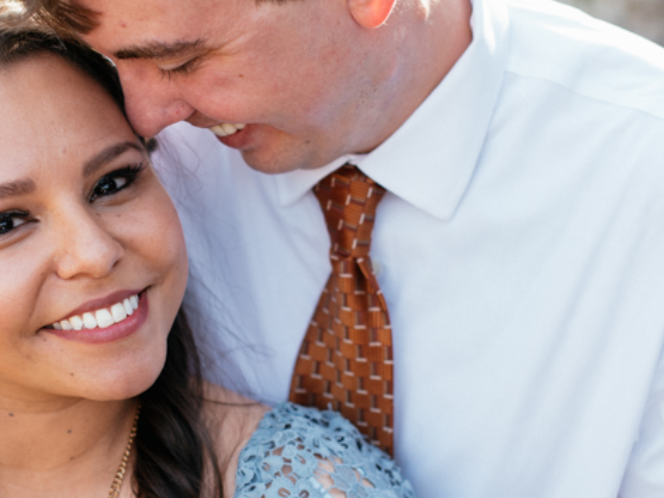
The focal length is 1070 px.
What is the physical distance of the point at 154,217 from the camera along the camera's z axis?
58.5 inches

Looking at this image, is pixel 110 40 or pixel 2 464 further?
pixel 2 464

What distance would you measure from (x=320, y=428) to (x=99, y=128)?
20.4 inches

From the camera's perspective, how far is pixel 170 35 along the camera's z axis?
139cm

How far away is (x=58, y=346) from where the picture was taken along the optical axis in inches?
56.0

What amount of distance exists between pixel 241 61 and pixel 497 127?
392 mm

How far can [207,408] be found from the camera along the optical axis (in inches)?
65.4

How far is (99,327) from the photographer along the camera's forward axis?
1427mm

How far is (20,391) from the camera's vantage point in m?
1.58

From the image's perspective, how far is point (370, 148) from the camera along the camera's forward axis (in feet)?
5.26

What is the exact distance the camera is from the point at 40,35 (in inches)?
58.9

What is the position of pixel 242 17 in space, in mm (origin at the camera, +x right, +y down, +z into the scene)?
(-117, -301, 1414)

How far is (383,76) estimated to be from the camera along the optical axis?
60.6 inches

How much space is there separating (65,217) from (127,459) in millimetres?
453

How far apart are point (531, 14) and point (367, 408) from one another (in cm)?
64

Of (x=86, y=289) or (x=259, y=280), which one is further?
(x=259, y=280)

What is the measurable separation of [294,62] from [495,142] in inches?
12.7

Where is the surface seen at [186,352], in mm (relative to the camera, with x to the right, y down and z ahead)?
(-234, 166, 1709)

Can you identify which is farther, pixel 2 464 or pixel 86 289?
pixel 2 464

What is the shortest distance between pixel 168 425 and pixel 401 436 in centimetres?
36

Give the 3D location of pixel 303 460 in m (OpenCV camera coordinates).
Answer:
(-0.04, 0.29, 1.45)
